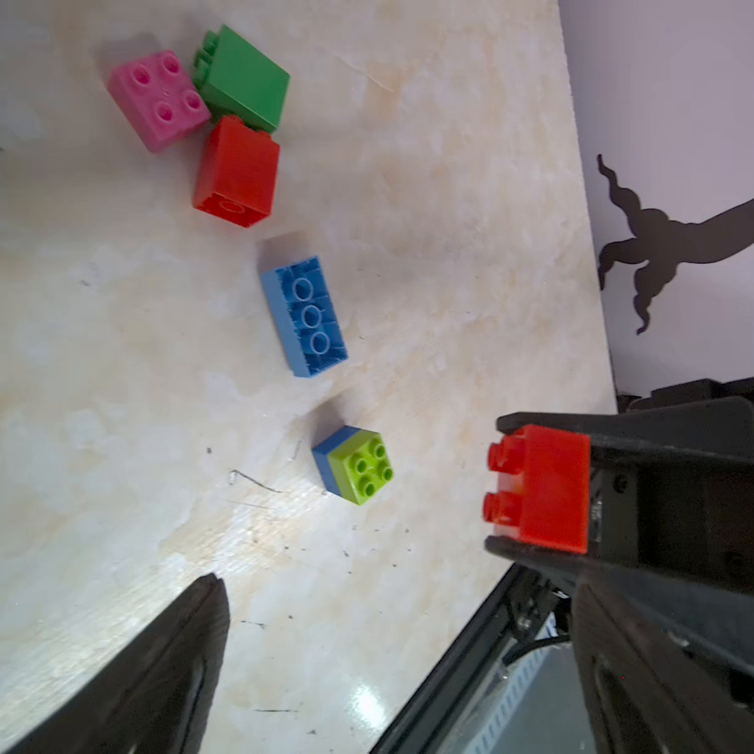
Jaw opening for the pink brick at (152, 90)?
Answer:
1.4 in.
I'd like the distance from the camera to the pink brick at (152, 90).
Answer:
8.0 in.
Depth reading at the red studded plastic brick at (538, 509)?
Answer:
4.9 in.
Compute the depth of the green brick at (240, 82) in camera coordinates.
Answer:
8.6 in.
